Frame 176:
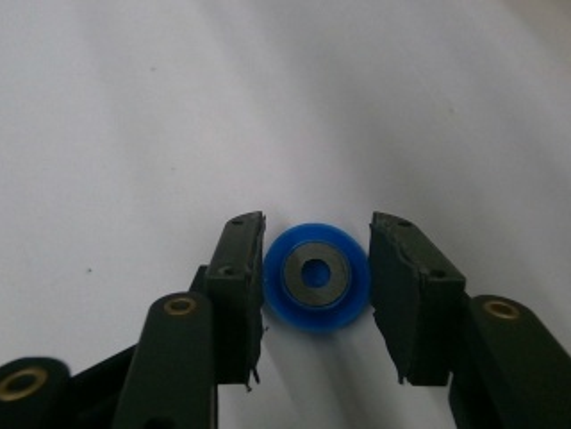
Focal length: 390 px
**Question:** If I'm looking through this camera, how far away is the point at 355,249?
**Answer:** approximately 3.9 inches

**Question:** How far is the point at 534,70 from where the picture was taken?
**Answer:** approximately 5.4 inches

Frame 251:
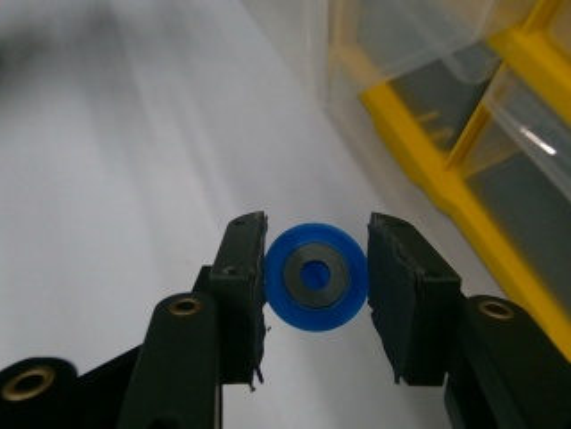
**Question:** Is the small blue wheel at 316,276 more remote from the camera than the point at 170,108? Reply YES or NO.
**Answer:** NO

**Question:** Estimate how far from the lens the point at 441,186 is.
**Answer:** approximately 9.2 inches

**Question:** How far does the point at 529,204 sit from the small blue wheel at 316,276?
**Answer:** approximately 6.1 inches

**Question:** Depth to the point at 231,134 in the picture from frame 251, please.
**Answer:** approximately 11.3 inches

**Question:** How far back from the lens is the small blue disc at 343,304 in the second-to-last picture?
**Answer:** approximately 4.2 inches

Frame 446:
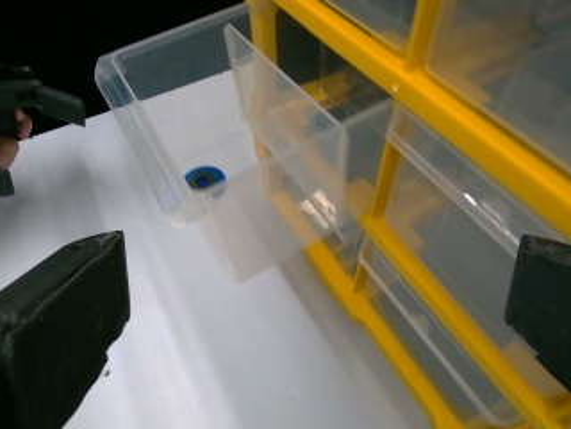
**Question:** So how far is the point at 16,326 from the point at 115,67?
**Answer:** approximately 7.0 inches

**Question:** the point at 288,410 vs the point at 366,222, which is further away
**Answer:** the point at 288,410

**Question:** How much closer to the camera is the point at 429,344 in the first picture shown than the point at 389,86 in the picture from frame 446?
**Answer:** 3.4 inches

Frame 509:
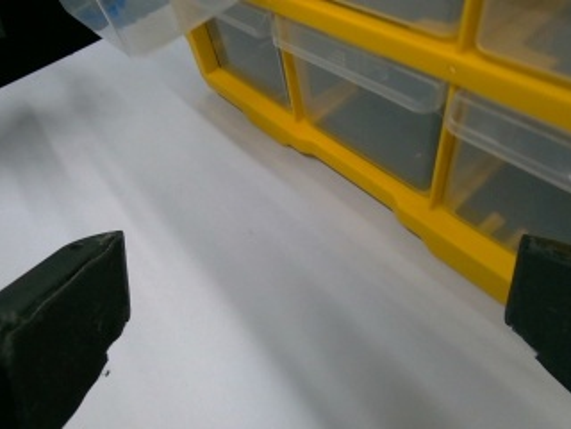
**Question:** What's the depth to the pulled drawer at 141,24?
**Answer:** approximately 7.5 inches

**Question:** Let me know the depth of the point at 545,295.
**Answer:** approximately 3.1 inches

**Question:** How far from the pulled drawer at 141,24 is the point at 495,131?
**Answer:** approximately 6.7 inches

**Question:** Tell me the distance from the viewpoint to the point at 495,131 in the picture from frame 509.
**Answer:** approximately 6.1 inches

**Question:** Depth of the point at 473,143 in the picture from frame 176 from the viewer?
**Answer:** approximately 5.0 inches

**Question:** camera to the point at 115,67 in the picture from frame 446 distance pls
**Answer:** approximately 7.8 inches

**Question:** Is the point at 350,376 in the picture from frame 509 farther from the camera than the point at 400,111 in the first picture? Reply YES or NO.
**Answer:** YES

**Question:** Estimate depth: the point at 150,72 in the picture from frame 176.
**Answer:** approximately 5.4 inches

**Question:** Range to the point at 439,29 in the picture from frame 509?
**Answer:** approximately 6.1 inches

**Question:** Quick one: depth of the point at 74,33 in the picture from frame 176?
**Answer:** approximately 5.6 inches

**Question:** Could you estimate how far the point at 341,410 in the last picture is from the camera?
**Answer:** approximately 7.5 inches

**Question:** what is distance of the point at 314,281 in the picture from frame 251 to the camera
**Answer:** approximately 3.5 inches

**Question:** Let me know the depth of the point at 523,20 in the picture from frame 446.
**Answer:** approximately 4.4 inches

